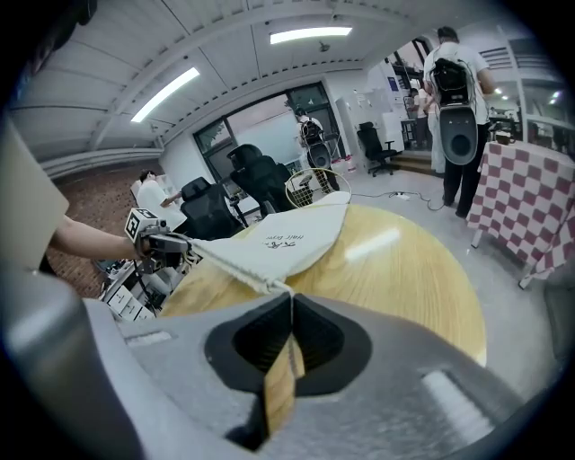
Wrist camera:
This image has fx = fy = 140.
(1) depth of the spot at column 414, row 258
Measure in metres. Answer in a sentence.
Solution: From the lens, the spot at column 414, row 258 is about 0.148 m away.
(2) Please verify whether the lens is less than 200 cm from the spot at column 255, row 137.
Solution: no
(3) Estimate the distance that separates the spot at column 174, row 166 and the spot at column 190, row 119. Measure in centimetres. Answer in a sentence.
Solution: The estimated distance from the spot at column 190, row 119 to the spot at column 174, row 166 is 132.0 cm.
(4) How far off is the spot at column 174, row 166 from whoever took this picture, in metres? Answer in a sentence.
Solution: The spot at column 174, row 166 has a depth from the camera of 2.924 m.
